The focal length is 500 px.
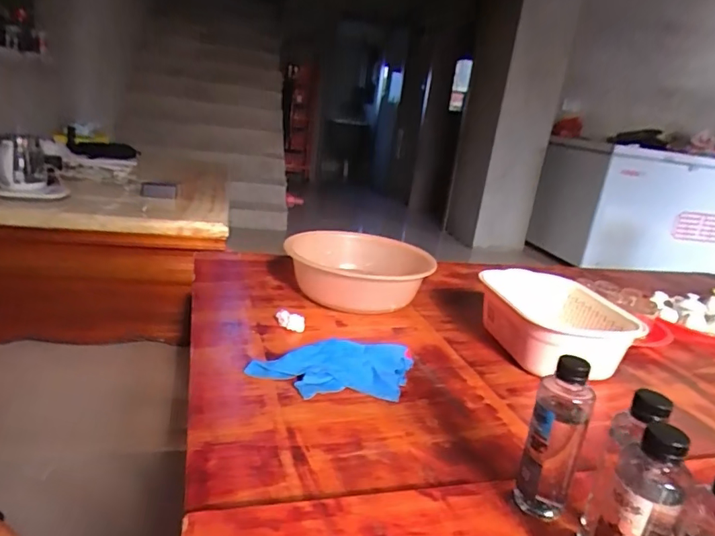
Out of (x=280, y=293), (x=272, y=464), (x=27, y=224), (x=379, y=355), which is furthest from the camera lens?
(x=27, y=224)

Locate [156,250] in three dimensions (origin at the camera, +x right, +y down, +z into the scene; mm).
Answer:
(-686, -59, 1715)

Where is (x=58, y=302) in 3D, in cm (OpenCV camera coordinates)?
(-104.6, 12.1, 175.3)

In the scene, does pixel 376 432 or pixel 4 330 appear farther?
pixel 4 330

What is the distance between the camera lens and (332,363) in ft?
2.562

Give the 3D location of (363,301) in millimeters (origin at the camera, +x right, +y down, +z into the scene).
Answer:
(13, 68, 1025)

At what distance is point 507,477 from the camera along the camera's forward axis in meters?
0.590

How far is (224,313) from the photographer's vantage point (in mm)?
971

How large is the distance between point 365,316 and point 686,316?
0.775m

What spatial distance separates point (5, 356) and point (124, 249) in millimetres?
549

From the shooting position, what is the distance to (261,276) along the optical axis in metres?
1.183

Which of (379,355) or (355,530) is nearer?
(355,530)

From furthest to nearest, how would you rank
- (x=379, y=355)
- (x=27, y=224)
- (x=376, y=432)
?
(x=27, y=224), (x=379, y=355), (x=376, y=432)

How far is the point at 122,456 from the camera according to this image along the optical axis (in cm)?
179.4

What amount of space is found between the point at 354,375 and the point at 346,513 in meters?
0.279

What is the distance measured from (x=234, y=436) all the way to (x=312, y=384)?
0.505 ft

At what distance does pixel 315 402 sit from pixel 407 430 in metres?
0.137

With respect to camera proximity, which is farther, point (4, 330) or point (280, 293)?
point (4, 330)

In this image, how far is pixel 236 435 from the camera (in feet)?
2.044

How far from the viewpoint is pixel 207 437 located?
0.611 metres

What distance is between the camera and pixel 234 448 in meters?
0.600

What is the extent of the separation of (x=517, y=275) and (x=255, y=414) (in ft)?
2.086

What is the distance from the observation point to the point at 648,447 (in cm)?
40.4
